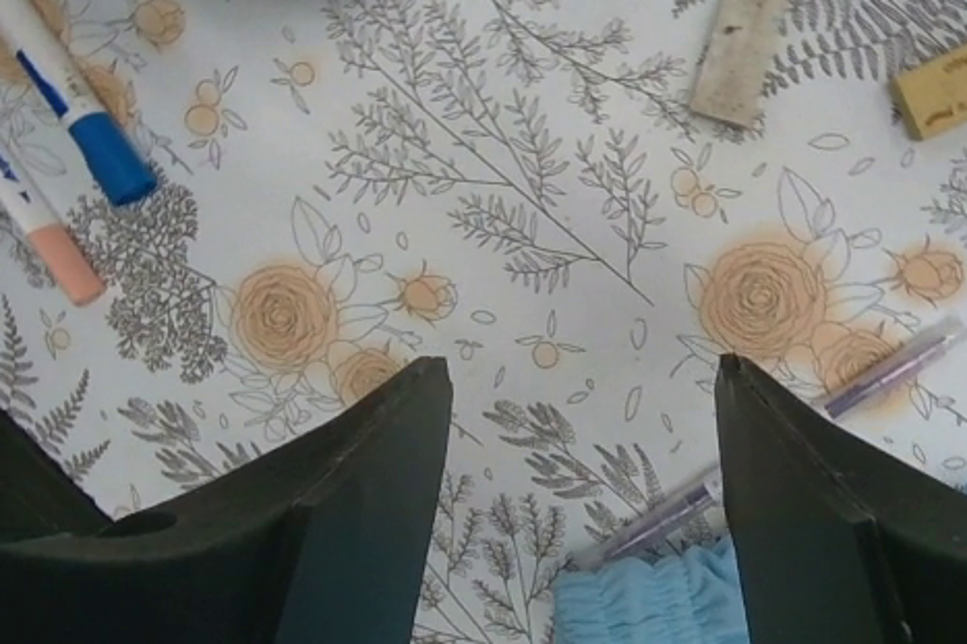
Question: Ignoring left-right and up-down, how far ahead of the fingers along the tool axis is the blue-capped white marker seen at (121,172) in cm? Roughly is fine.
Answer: 13 cm

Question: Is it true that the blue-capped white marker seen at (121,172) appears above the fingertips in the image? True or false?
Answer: true

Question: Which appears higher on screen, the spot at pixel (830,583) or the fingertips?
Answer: the fingertips

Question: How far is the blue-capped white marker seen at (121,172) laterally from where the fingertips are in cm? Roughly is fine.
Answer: left: 16 cm

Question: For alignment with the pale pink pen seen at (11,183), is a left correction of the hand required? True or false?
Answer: true

